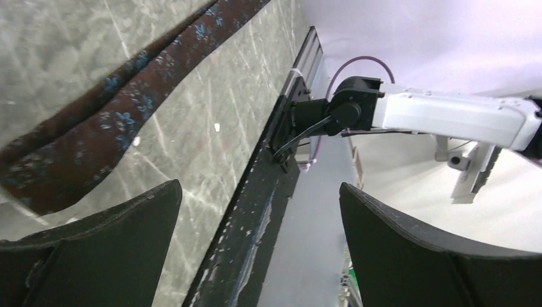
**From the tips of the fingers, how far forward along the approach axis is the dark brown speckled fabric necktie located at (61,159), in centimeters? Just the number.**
2.0

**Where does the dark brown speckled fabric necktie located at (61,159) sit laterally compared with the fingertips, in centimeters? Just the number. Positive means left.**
+12.1

